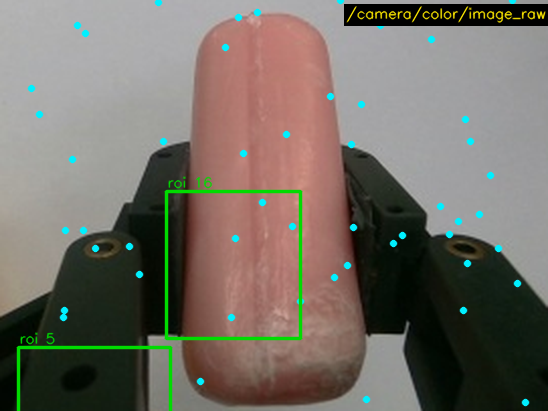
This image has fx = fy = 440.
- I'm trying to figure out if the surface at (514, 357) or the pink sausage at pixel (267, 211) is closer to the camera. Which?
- the surface at (514, 357)
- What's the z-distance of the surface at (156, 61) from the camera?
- 266 millimeters
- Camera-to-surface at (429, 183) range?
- 259 millimeters
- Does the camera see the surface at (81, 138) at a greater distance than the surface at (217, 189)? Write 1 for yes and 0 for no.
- 1
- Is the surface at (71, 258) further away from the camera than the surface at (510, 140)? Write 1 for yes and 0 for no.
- 0
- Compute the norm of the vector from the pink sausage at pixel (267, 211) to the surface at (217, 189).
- 11 millimeters
